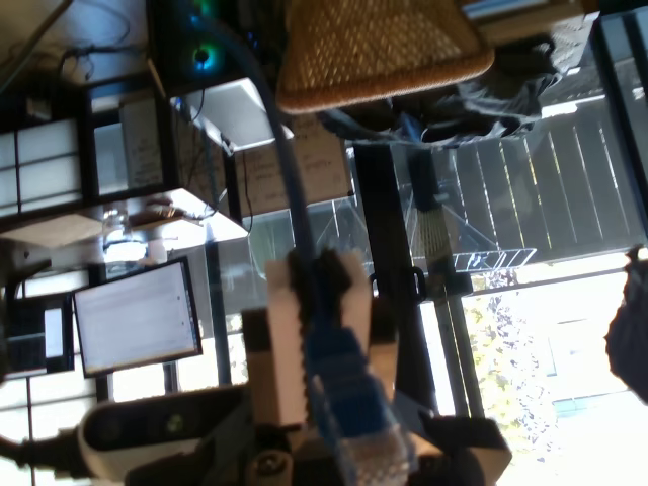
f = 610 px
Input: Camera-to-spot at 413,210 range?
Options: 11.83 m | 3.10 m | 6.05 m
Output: 3.10 m
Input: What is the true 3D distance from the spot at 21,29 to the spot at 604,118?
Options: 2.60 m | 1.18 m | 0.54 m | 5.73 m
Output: 2.60 m
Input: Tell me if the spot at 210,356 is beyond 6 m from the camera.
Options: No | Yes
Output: No
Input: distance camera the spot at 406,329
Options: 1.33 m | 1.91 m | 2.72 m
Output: 2.72 m
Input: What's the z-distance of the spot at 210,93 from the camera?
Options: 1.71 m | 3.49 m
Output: 1.71 m
